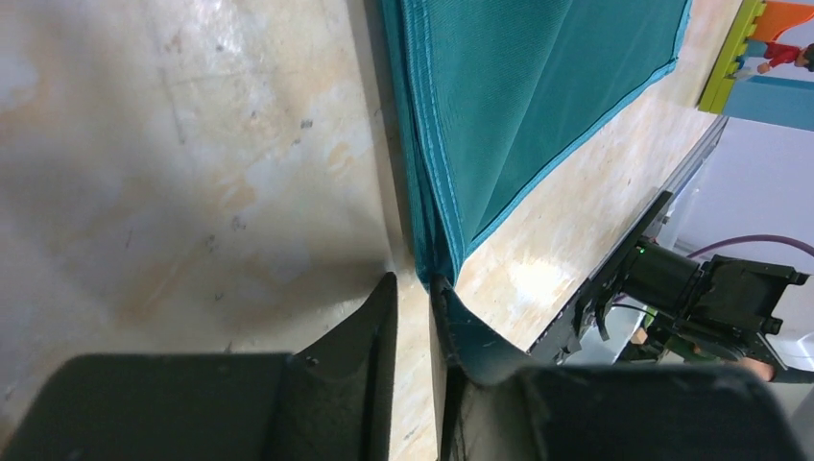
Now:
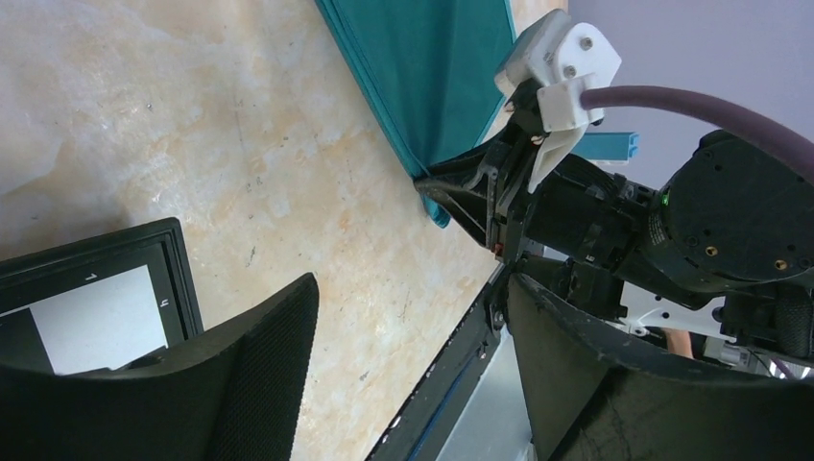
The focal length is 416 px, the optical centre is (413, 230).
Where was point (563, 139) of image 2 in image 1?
moved
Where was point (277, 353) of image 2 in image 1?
on the gripper
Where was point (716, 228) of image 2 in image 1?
moved
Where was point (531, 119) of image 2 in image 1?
moved
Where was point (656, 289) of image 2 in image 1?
moved
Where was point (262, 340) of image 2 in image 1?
on the gripper
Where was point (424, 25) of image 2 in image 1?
out of view
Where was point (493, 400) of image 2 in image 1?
hidden
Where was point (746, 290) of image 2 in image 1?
moved
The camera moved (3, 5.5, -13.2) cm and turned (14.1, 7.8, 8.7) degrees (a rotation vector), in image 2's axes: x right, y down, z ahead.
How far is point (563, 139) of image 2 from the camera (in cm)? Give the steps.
Match in image 1: it moved, so can't triangulate
Depth by eye ≈ 19.4 cm
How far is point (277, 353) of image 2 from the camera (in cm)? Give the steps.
Match in image 1: it moves with the camera, so can't triangulate
Depth by eye ≈ 10.5 cm
